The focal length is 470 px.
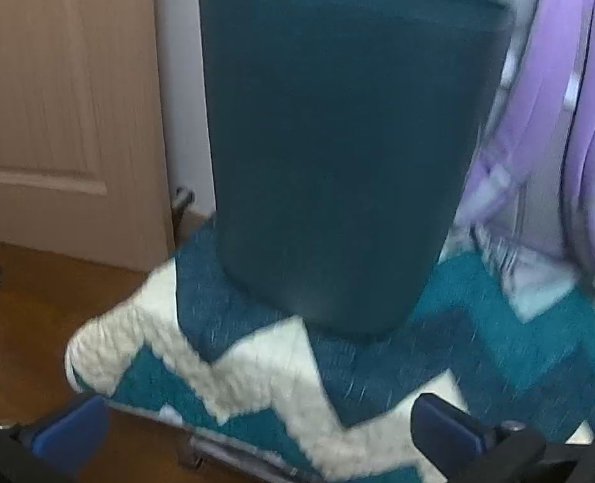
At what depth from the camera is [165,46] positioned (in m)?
0.835

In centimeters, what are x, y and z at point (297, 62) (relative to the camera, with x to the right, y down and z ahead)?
(0.1, -11.1, 28.1)

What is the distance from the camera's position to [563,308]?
476 mm

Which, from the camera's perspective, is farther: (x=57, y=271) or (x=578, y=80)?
(x=57, y=271)

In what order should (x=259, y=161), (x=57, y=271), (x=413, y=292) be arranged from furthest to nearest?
(x=57, y=271) > (x=413, y=292) > (x=259, y=161)

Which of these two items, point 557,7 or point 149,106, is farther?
point 149,106

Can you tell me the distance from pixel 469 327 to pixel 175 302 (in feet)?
0.951

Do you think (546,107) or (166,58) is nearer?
(546,107)

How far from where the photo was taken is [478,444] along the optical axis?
9.0 centimetres

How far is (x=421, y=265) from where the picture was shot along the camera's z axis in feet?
1.239

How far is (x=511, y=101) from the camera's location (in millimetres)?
480

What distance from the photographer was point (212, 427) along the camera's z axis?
20.20 inches

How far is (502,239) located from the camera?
53.5 cm

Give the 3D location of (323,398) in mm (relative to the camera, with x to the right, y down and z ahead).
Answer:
(23, 135, 397)

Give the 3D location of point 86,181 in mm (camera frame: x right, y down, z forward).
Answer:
(-425, -128, 895)

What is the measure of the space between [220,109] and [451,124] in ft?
0.547

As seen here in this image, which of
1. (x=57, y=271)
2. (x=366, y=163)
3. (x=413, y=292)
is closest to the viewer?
(x=366, y=163)

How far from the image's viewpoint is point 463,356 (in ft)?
1.369

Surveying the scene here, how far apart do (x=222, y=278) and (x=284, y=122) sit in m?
0.205

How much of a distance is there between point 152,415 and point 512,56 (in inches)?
24.03

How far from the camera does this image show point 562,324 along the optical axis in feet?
1.502

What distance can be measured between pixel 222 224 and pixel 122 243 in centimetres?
63.4

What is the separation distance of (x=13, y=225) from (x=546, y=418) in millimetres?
1143
